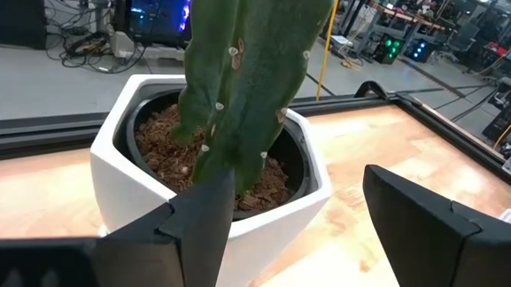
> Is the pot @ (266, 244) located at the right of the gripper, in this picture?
No
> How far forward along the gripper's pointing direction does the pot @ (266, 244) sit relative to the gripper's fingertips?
3.2 cm
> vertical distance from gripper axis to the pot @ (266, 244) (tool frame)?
Down 5.9 cm
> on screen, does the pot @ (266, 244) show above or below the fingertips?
Below
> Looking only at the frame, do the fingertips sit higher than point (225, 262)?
Yes
